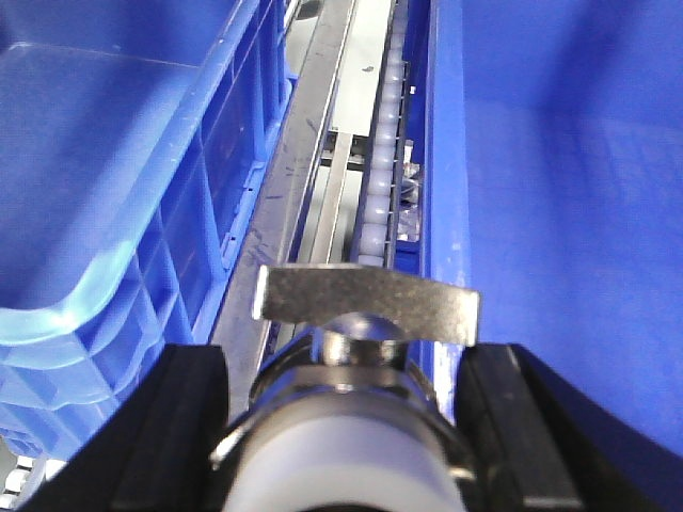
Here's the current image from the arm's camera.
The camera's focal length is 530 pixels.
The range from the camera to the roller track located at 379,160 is 0.53 m.
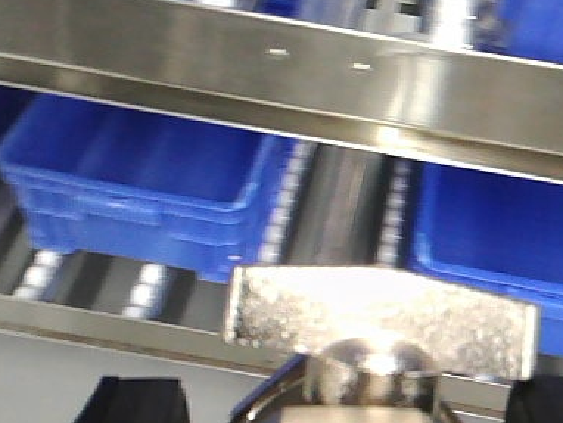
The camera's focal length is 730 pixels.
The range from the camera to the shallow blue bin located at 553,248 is 0.98 m.
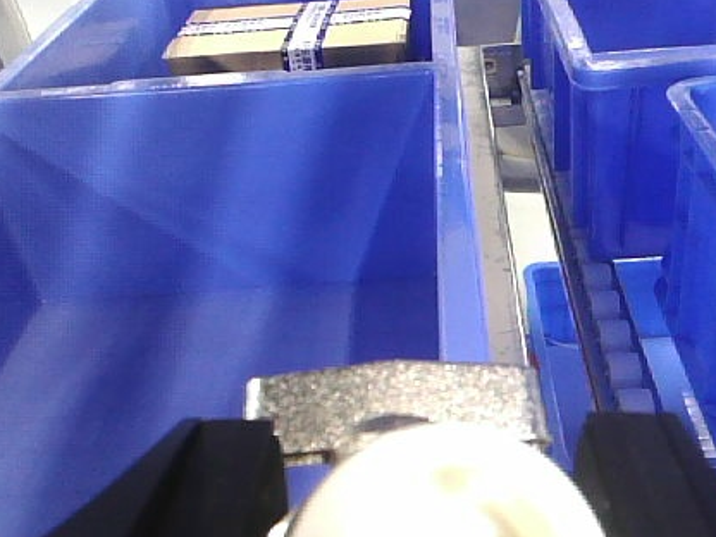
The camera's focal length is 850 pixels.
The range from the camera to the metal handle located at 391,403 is 0.11 m.
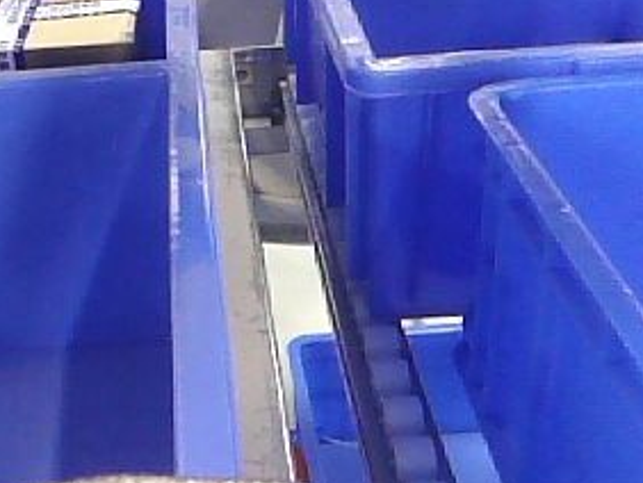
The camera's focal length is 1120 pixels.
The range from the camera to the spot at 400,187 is 0.62 m.
